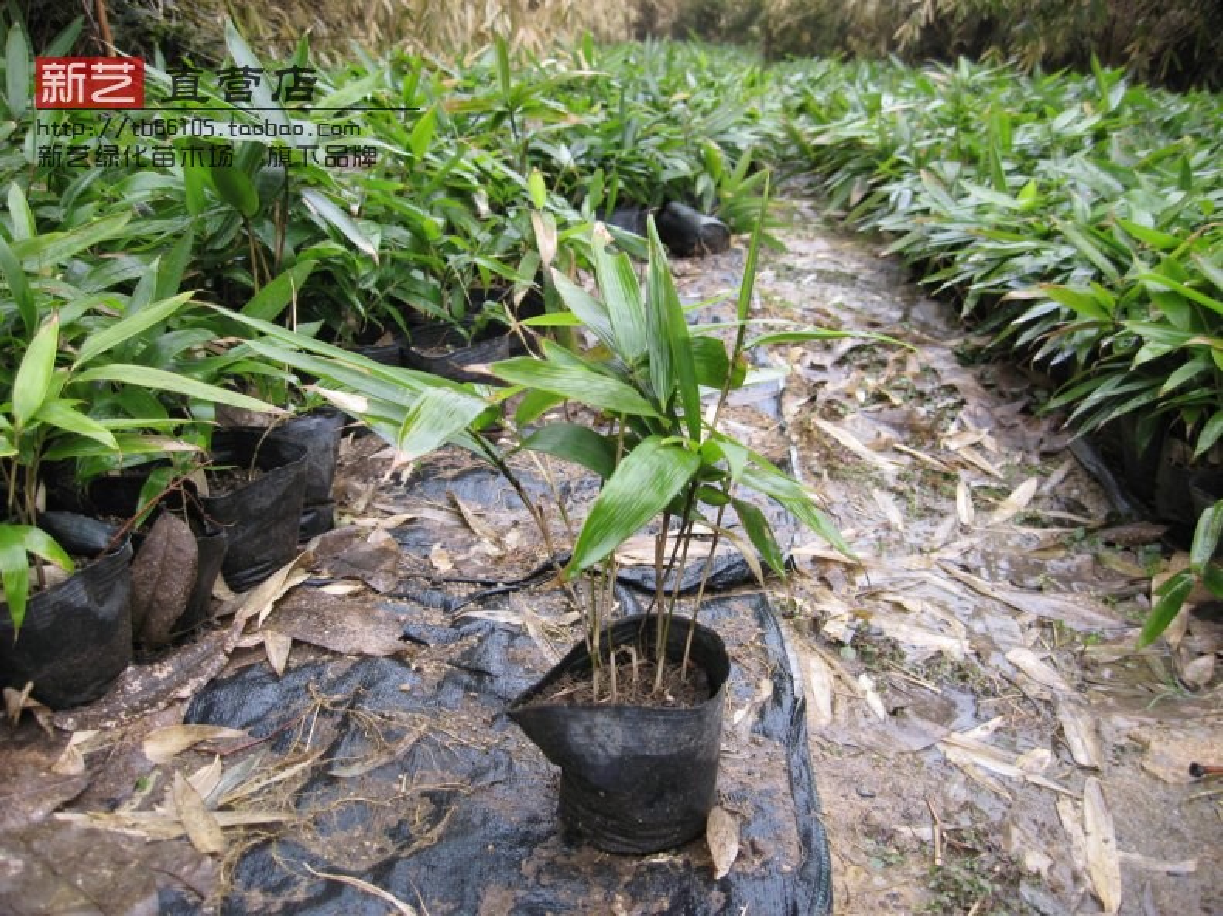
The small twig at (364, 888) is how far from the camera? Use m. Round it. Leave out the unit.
0.79
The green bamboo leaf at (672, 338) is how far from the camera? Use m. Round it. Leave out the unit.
0.73
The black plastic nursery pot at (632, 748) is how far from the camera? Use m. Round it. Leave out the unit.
0.79
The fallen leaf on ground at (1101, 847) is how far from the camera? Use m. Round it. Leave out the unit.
0.88
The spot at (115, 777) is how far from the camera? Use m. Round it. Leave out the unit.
0.87
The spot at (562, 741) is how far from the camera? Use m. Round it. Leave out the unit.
0.79
